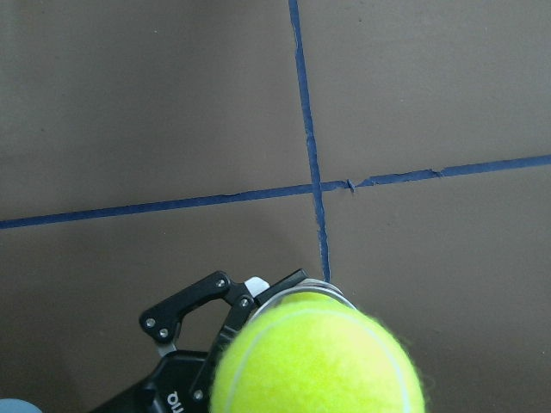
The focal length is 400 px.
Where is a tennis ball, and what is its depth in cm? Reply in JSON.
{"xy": [312, 356], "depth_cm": 14.1}
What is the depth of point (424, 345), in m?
0.415
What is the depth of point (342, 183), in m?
0.441
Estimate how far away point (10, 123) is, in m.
0.494
